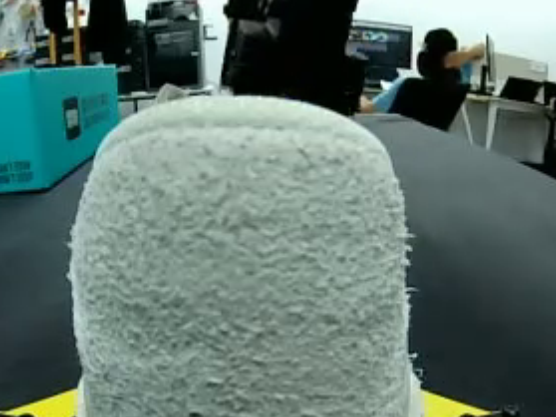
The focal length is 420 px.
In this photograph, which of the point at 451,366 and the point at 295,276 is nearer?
the point at 295,276

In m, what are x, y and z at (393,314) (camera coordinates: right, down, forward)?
(0.019, 0.017, 0.066)

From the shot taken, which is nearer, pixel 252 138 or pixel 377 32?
pixel 252 138

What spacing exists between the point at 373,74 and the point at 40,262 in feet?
9.83

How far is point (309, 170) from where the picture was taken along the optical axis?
61mm

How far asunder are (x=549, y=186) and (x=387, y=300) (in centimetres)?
52.6

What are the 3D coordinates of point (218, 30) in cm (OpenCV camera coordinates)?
(-42.9, -133.3, 294.0)

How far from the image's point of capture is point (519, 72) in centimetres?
313.0

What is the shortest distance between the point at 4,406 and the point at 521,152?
4.21 m

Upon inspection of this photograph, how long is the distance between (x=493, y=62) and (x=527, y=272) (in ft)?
11.41

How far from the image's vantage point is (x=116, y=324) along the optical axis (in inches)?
2.31

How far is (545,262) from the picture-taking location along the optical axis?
0.882 feet

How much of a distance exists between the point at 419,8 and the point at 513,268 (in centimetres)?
337.0

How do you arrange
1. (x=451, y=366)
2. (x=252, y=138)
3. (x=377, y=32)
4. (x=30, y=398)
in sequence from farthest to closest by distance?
(x=377, y=32) → (x=451, y=366) → (x=30, y=398) → (x=252, y=138)

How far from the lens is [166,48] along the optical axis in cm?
258.8

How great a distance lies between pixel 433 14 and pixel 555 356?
3514 millimetres

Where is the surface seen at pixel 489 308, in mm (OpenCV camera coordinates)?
(123, 56, 218)

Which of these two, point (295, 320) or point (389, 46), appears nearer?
point (295, 320)

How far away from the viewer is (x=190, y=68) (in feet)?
8.71

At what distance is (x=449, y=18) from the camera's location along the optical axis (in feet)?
10.05

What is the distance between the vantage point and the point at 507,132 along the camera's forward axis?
3.42m

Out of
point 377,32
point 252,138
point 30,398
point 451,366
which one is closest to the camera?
point 252,138

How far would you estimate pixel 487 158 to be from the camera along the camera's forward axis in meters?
0.60
